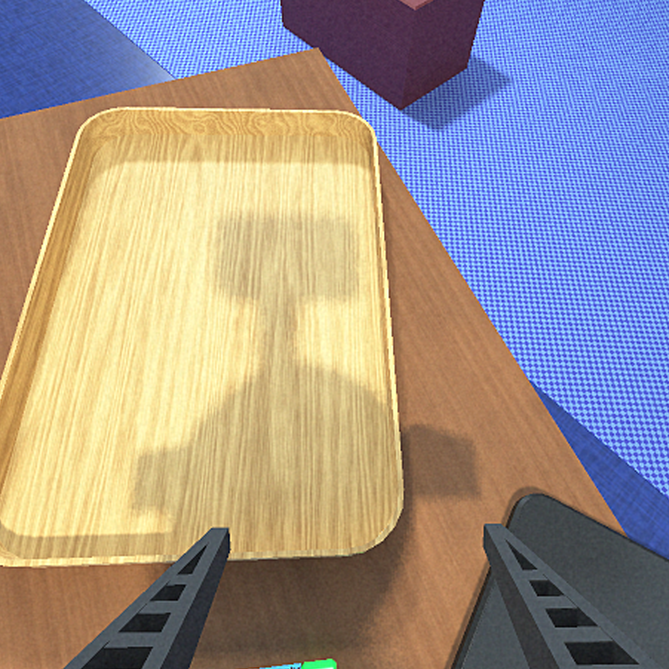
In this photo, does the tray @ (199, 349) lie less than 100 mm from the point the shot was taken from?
no
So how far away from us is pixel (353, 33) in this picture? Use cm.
roughly 123.0 cm
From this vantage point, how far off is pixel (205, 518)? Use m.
roughly 0.180 m
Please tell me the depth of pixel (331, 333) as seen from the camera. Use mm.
roughly 220 mm
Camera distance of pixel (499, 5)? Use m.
roughly 1.511 m
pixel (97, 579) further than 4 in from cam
yes
